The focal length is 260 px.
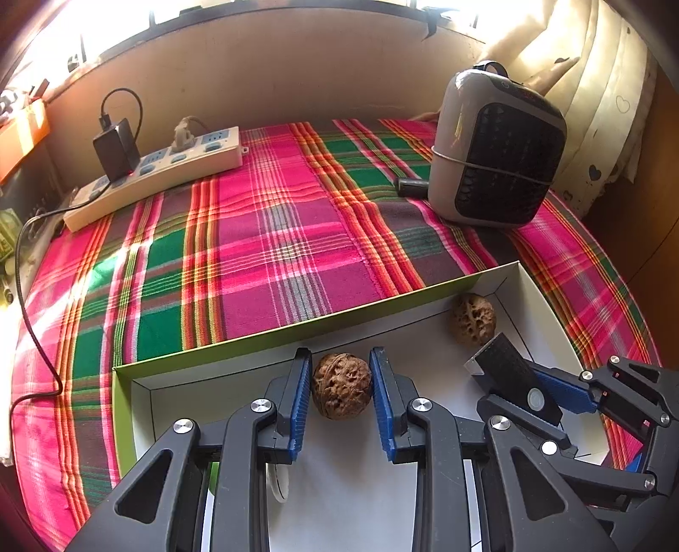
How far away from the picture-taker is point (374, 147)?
0.289m

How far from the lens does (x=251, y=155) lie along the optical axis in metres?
0.267

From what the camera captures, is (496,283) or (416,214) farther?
(416,214)

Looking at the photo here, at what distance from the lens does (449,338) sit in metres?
0.146

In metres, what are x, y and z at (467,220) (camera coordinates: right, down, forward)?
(0.107, -0.057, 0.194)

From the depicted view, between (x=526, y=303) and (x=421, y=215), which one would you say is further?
(x=421, y=215)

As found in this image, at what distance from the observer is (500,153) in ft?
0.472

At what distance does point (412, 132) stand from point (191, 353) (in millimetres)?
396

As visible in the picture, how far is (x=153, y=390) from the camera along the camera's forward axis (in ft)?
0.378

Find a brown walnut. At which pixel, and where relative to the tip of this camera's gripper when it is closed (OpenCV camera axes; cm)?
(341, 385), offset (0.1, 0.6, -2.5)

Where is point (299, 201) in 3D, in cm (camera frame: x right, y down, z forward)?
(-3.5, -7.5, 21.5)

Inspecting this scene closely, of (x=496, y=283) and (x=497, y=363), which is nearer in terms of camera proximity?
(x=497, y=363)

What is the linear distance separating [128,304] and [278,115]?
35.8cm

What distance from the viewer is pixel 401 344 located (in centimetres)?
14.3

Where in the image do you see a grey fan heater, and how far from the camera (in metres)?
(494, 153), 0.145 metres

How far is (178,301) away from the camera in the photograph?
152mm

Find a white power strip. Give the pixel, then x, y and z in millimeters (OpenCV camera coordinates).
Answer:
[156,178], at (-198, -119, 214)

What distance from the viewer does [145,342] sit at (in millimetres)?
133

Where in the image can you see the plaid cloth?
(263, 237)

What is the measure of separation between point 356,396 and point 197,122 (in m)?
0.407

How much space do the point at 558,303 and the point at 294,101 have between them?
441 mm
